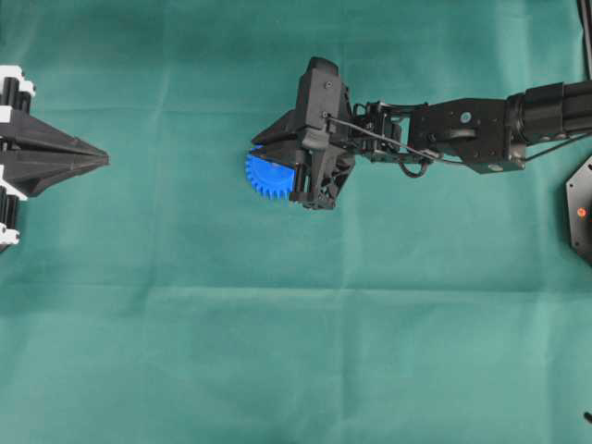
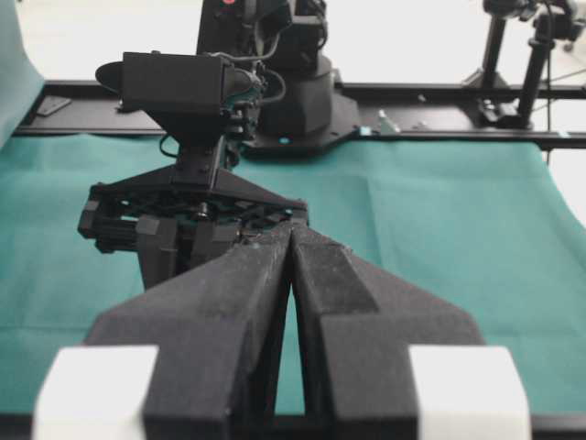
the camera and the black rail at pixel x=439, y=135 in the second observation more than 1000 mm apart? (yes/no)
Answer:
no
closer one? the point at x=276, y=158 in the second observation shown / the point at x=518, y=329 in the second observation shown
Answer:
the point at x=518, y=329 in the second observation shown
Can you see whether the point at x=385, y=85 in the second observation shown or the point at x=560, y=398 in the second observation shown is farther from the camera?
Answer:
the point at x=385, y=85 in the second observation shown
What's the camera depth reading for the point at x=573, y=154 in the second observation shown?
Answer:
710 mm
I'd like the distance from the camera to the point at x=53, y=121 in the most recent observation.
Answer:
717 mm
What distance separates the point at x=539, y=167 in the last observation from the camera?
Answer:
655 mm
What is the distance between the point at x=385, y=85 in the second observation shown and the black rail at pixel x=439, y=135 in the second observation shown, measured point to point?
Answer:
136 mm
